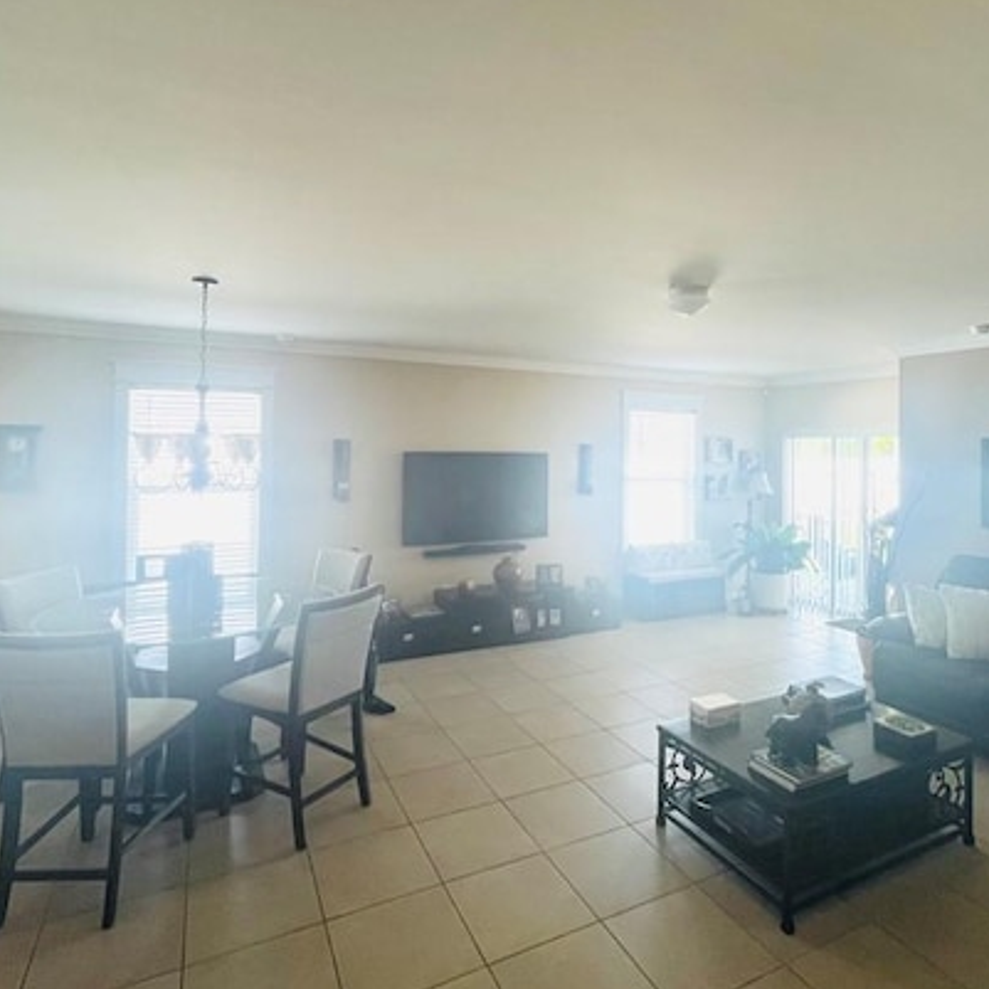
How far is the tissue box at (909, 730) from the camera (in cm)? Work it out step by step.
Edges: (872, 733), (938, 733)
Real size ≈ 28.6 cm
Apparent size = 938 - 872 = 66 px
Focal length ≈ 650 px
Distance = focal length × real size / apparent size = 650 × 28.6 / 66 = 281.7 cm
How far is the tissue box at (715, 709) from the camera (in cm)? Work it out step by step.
Edges: (688, 711), (741, 711)
Real size ≈ 25.0 cm
Apparent size = 741 - 688 = 53 px
Distance = focal length × real size / apparent size = 650 × 25.0 / 53 = 306.6 cm
